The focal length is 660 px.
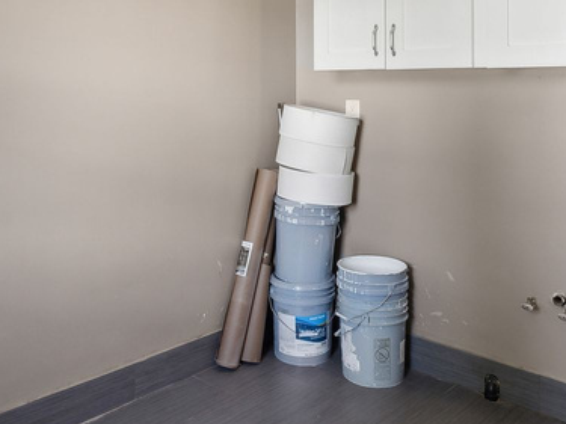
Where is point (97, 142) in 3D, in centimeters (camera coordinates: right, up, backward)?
(-75, 28, -259)

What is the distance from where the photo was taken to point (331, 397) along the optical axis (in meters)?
2.98

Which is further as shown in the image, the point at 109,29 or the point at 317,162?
the point at 317,162

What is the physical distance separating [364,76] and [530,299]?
3.93 feet

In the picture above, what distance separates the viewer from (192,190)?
119 inches

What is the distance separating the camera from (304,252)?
315 cm

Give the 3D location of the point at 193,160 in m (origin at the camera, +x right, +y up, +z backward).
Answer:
(-0.41, 0.25, -3.01)

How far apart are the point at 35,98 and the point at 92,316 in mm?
901

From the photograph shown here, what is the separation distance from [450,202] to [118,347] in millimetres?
1538

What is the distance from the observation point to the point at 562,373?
285 centimetres

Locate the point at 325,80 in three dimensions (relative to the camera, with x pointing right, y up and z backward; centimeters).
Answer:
(21, 68, -335)

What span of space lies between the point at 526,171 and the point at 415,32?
71cm

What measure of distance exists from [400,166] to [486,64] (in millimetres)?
720

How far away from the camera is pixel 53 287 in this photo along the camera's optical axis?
2.53 metres

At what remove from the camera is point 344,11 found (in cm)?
294

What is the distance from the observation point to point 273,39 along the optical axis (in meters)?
3.30

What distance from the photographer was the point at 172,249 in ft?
9.82

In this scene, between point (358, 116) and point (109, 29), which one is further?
point (358, 116)

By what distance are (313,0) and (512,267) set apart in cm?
153

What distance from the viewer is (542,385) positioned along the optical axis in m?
2.90
